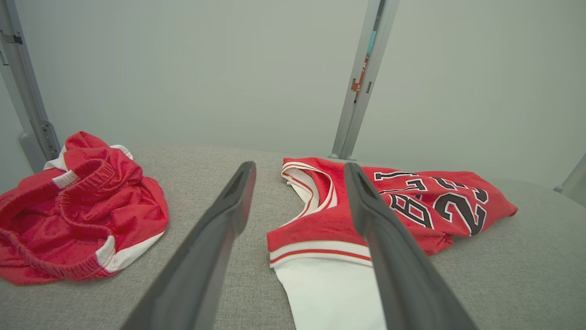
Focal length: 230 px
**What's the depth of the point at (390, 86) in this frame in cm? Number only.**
70.0

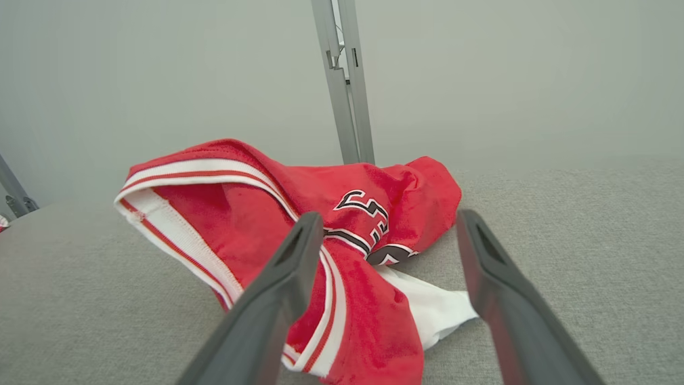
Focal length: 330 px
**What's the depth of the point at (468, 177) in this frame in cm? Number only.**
41.2

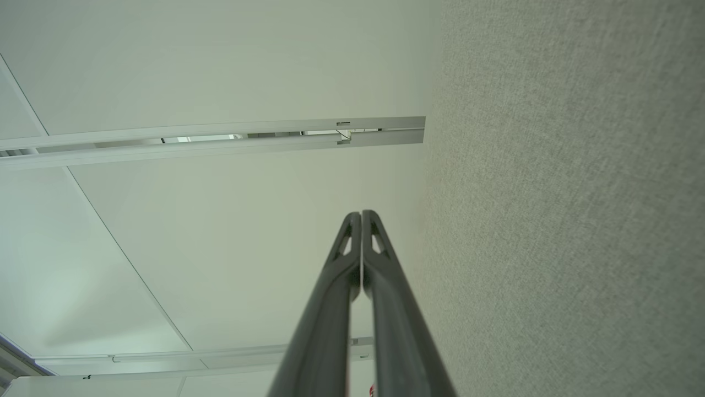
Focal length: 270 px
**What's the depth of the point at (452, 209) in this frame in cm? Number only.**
31.2

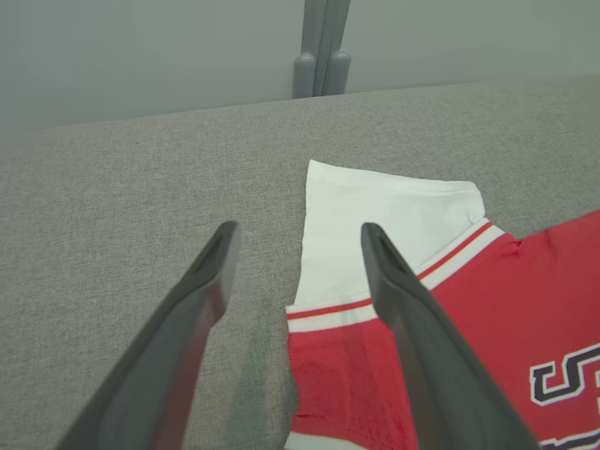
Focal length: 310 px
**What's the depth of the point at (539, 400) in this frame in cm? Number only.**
18.1

